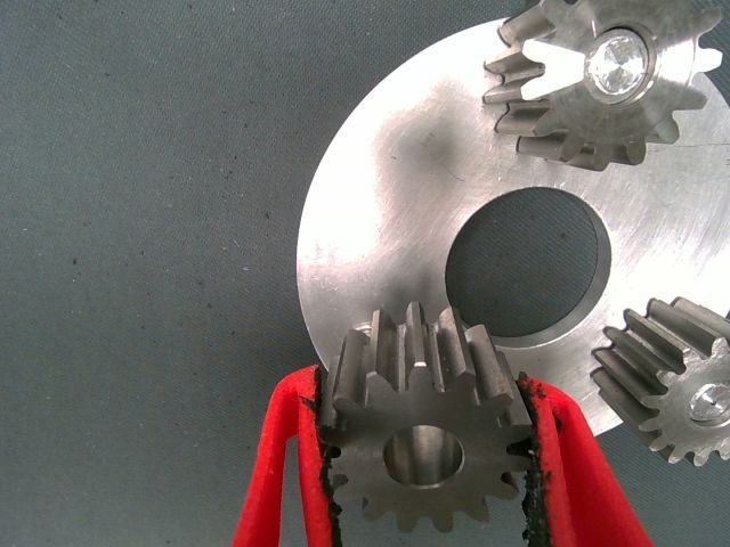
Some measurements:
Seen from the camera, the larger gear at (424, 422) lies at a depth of 0.080 metres.
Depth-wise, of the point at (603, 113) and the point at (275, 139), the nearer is the point at (603, 113).
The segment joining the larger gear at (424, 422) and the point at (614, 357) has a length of 0.091 metres.
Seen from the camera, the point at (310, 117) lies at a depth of 0.125 metres.
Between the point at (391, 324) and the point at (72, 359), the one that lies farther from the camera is the point at (72, 359).
